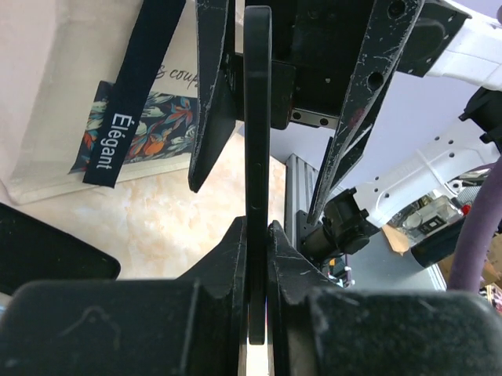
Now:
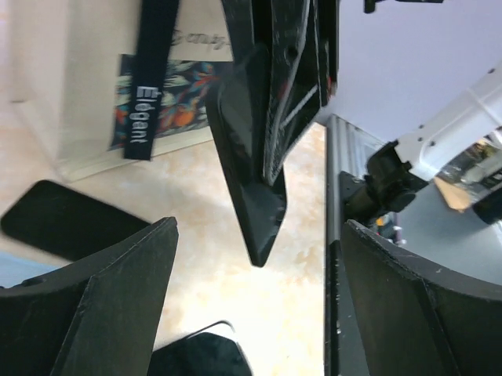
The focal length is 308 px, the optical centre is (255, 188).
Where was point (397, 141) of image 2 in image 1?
[355, 189]
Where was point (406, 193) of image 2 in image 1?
[361, 238]
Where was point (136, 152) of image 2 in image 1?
[98, 177]
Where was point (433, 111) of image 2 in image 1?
[381, 161]
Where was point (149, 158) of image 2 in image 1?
[112, 185]
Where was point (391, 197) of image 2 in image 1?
[347, 241]
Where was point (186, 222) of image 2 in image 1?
[145, 254]
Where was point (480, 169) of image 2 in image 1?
[418, 216]
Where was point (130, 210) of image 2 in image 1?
[86, 239]
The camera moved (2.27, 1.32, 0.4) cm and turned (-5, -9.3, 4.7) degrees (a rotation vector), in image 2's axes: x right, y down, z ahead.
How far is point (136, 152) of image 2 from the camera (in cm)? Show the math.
In image 1: (98, 177)
Lens distortion: small
Corrected for the turn = (98, 177) rotated by (5, 9.3, -4.7) degrees = (155, 162)
Shift in x = 155 - 136 = 19 px
Pixels from centre = 155 - 255 = -100 px
Depth = (focal length * move right - pixels from centre * move ahead) / shift = (308 * 2.27 - (-100) * 0.4) / 19 = (699.16 - (-40)) / 19 = 739.16 / 19 = 38.9 cm
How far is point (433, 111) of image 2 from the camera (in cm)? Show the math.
In image 1: (381, 161)
Lens distortion: small
Corrected for the turn = (381, 161) rotated by (5, 9.3, -4.7) degrees = (442, 117)
Shift in x = 442 - 433 = 9 px, too small to triangulate
Depth ~ 74.2 cm
